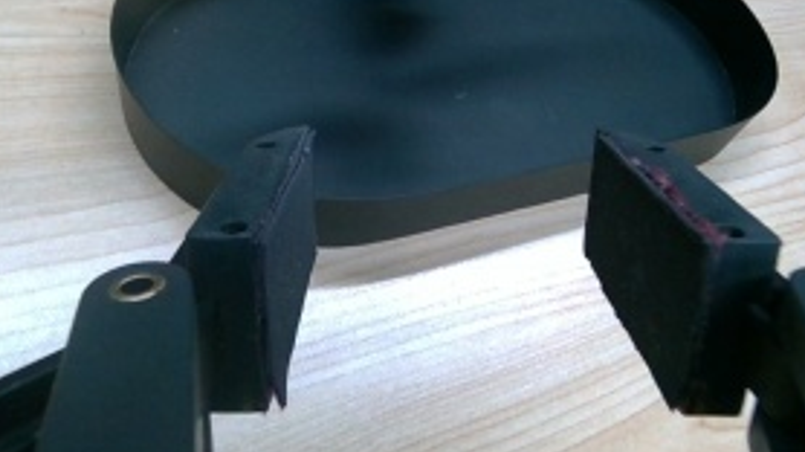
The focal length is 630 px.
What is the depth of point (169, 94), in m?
0.237
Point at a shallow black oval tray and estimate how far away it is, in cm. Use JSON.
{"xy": [458, 47], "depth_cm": 29.0}
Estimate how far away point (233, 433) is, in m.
0.171
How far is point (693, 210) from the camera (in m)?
0.077
